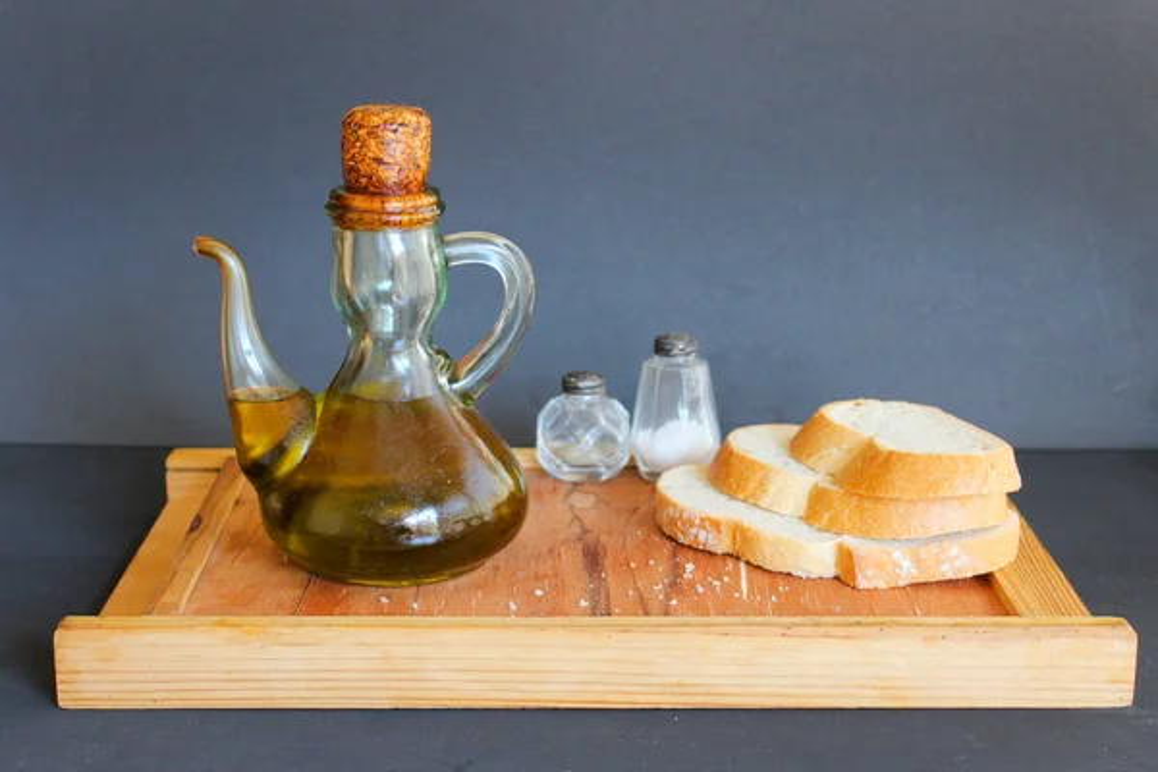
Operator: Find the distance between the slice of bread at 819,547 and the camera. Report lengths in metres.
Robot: 0.913 m
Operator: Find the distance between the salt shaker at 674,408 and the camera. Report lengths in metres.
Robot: 1.049 m
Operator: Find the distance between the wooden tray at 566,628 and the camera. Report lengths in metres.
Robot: 0.840 m
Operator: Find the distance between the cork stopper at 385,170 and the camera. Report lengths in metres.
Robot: 0.857 m
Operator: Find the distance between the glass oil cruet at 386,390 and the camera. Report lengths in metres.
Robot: 0.893 m
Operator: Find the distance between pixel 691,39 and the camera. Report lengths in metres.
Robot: 1.134 m
